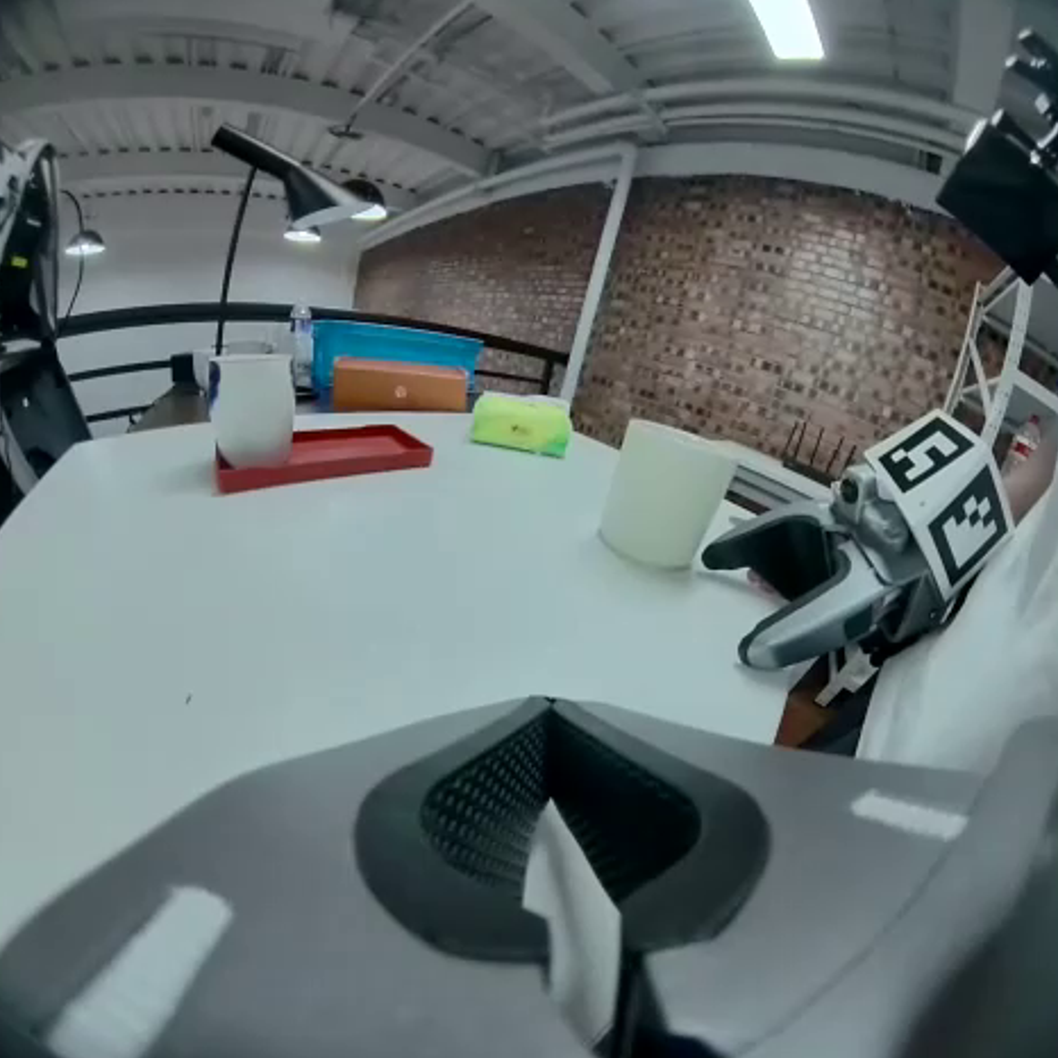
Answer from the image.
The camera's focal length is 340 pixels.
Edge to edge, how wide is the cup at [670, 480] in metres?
0.081 metres
